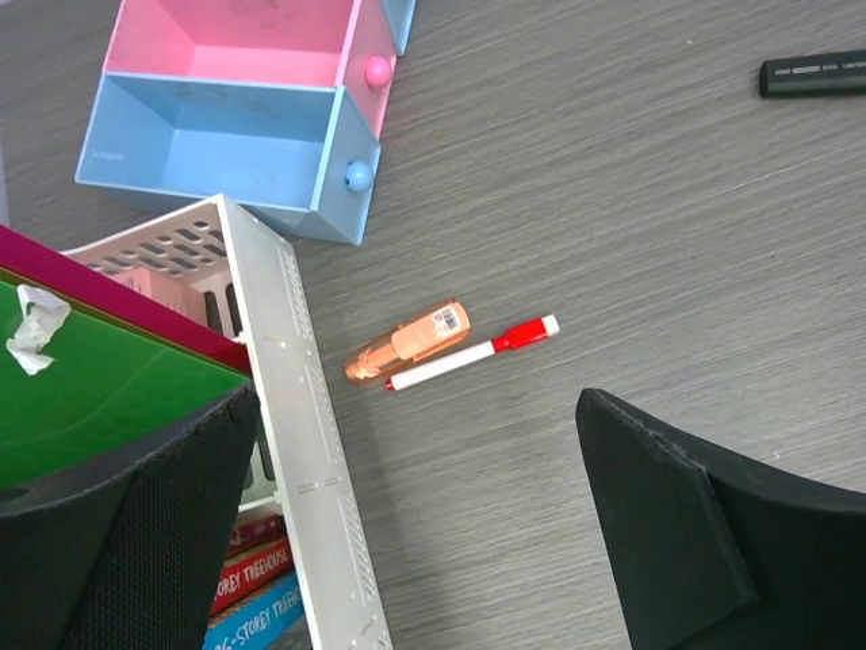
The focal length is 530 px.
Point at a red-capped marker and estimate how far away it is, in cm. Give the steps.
Position in the image: (536, 331)
Endpoints: (386, 383), (557, 323)
Size in pixels = √((557 - 386)² + (383 - 323)²) = 181 px
True size ≈ 11.1 cm
Distance from the camera = focal length × true size / size in pixels = 530 × 11.1 / 181 = 32.5 cm
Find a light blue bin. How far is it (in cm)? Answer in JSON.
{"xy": [172, 142], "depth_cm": 40.3}
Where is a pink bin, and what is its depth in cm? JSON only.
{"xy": [322, 44], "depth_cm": 38.4}
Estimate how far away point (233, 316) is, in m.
0.361
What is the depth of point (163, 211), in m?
0.376
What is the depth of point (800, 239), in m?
0.314
